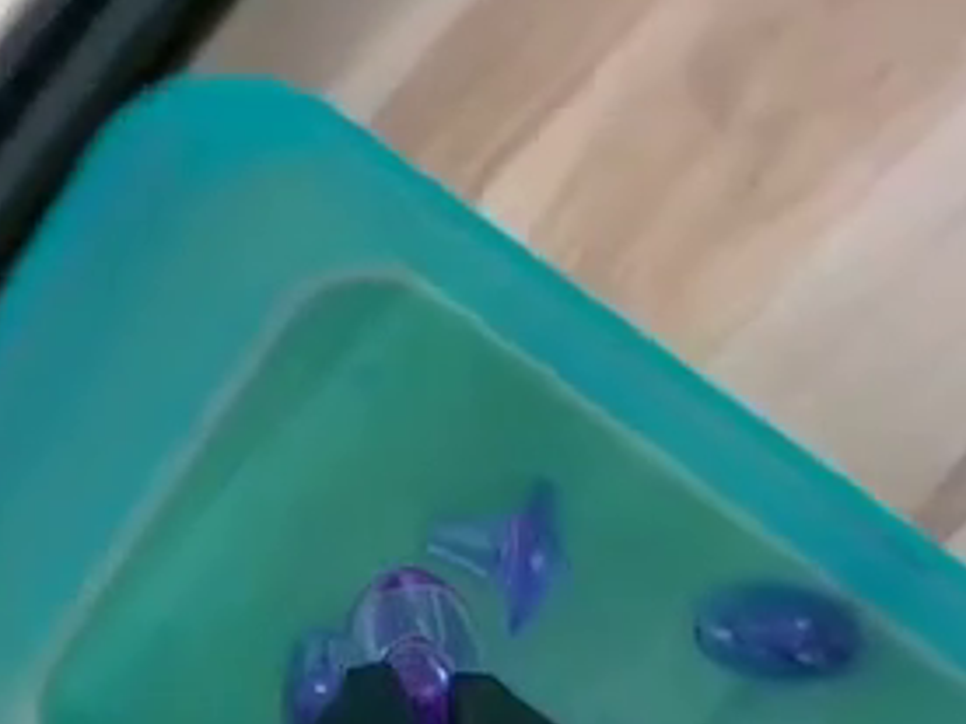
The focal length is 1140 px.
<question>Ignore everything else; how wide is the purple trinket at x=778, y=631?</question>
<answer>1.5 cm</answer>
<question>Can you estimate how far the purple trinket at x=778, y=631 is from the teal bin at x=288, y=372?
1. 8.8 cm
2. 38.5 cm
3. 4.2 cm
4. 18.4 cm</question>
<answer>1. 8.8 cm</answer>
<question>Roughly how long would you say the purple trinket at x=778, y=631 is?</question>
<answer>2.4 cm</answer>
<question>distance from camera to the purple trinket at x=778, y=631?
1. 17.4 cm
2. 34.0 cm</question>
<answer>1. 17.4 cm</answer>
